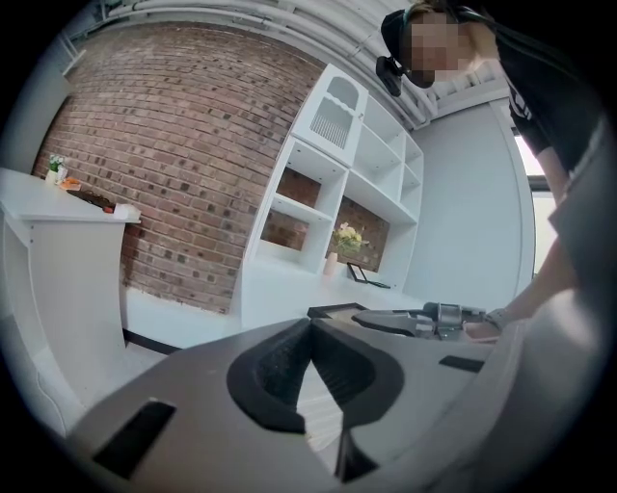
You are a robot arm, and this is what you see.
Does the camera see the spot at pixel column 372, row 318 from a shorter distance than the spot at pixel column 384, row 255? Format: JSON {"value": true}
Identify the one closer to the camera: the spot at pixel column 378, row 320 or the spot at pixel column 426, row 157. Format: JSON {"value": "spot at pixel column 378, row 320"}
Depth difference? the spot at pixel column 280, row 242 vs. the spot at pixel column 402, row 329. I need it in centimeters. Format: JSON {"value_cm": 66.7}
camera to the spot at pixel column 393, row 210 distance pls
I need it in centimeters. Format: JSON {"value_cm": 83.6}
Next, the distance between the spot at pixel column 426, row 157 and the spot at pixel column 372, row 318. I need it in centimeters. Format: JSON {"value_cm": 181.8}
